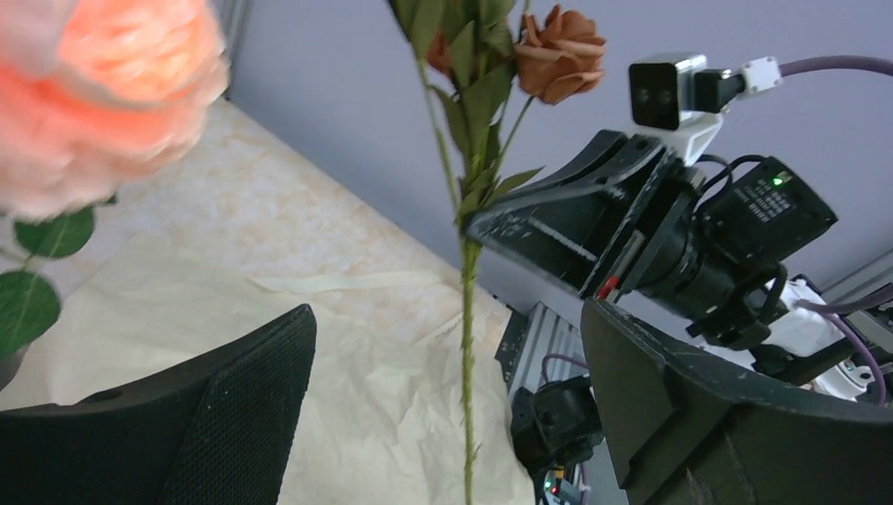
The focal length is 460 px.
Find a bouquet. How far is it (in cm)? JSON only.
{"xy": [457, 31], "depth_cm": 20.9}
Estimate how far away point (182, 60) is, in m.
0.104
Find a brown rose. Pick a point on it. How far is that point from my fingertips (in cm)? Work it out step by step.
Where the fingertips would meet: at (453, 311), depth ≈ 14.9 cm
Brown rose: at (559, 52), depth ≈ 19.7 cm
Forward = object depth - fingertip depth = 19.7 - 14.9 = 4.8 cm
Right of the fingertips ≈ 4.6 cm
Down from the fingertips ≈ -10.7 cm
Distance = √(forward² + right² + down²) = √(4.8² + 4.6² + (-10.7)²) = 12.6 cm
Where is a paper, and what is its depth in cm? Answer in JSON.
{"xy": [162, 307], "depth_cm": 49.5}
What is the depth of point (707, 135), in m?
0.272
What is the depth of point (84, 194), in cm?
10.3
